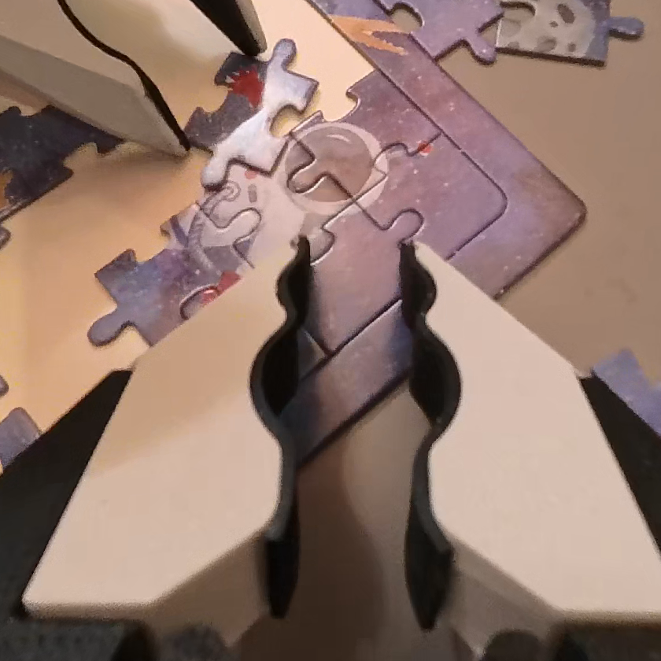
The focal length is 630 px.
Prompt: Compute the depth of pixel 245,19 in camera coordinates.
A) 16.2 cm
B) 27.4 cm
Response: A)

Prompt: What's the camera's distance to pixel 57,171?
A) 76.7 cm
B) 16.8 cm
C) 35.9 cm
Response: B)

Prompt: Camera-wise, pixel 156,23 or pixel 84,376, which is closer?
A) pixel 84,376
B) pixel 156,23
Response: A)

